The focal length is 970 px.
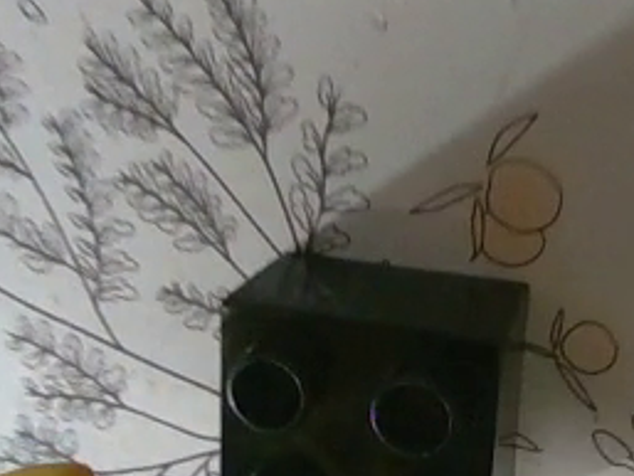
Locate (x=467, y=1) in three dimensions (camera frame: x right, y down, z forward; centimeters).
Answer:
(1.8, -2.8, 11.0)

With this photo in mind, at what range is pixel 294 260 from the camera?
124mm

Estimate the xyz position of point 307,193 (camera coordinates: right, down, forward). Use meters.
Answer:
(-0.001, -0.006, 0.124)

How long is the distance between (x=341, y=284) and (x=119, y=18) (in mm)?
45

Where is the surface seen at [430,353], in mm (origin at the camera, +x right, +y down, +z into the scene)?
(12, 12, 104)

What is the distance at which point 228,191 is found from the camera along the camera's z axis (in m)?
0.127

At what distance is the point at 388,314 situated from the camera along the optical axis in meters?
0.107

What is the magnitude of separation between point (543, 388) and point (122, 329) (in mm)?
58

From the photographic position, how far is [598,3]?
10.5 cm

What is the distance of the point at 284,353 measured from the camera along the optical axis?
106 mm

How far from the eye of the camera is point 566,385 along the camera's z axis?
0.118m

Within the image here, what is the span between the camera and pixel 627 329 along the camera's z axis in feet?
0.373

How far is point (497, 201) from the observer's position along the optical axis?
0.115m

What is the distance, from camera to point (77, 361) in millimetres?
143

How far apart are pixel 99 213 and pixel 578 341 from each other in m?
0.065
